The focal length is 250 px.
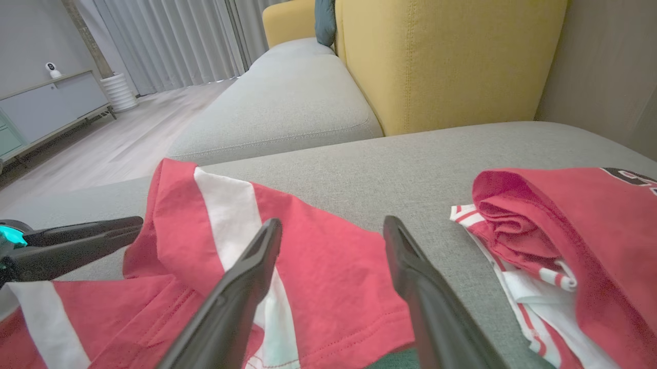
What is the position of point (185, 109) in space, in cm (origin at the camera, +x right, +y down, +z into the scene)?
(-137.9, -92.1, 240.8)

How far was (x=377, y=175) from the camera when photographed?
31.2 cm

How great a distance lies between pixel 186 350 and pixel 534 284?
20.4 centimetres

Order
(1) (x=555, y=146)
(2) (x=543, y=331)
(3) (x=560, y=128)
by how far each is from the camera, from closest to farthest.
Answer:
(2) (x=543, y=331), (1) (x=555, y=146), (3) (x=560, y=128)

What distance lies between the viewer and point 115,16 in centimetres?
294.9

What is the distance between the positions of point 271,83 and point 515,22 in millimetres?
736

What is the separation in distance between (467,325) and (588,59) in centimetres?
60.9

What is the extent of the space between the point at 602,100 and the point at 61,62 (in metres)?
3.90

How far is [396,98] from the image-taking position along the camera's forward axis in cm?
53.2

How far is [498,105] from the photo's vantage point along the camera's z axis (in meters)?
0.50

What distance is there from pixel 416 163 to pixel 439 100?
25.1 centimetres

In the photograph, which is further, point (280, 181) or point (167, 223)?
point (280, 181)

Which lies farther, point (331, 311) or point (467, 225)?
point (467, 225)

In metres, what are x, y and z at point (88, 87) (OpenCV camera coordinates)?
(-2.310, -1.127, 2.322)

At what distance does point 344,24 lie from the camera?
4.100ft

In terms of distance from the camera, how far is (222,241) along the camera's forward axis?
18.3cm

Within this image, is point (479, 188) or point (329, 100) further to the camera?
point (329, 100)

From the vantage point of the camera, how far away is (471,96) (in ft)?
1.59

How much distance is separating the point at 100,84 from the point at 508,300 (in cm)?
358.3

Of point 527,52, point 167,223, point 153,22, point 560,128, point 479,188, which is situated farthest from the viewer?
point 153,22

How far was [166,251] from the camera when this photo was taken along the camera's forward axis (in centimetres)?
16.8

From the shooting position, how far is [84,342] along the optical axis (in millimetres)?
140

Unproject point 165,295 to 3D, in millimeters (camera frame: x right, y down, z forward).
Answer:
(-112, 63, 171)
